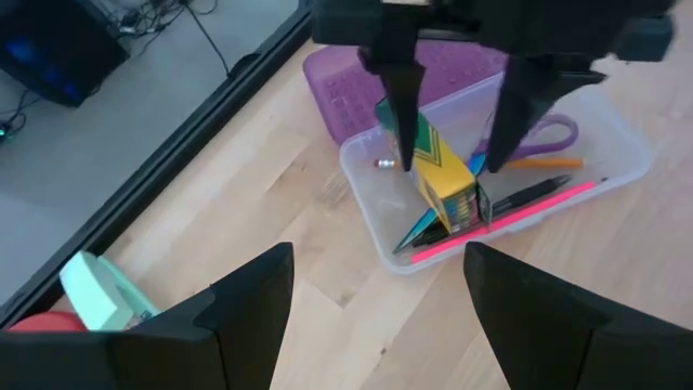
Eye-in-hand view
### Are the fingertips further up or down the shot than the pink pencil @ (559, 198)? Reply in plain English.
The fingertips are further down in the shot.

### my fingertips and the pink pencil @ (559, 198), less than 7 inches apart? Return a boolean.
False

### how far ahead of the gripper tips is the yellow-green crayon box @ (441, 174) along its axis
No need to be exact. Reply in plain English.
Depth-wise, along the approach, the yellow-green crayon box @ (441, 174) lies in front of the fingers by 5 inches.

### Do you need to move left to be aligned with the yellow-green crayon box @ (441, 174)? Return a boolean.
False

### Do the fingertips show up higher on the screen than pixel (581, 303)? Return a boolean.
True.

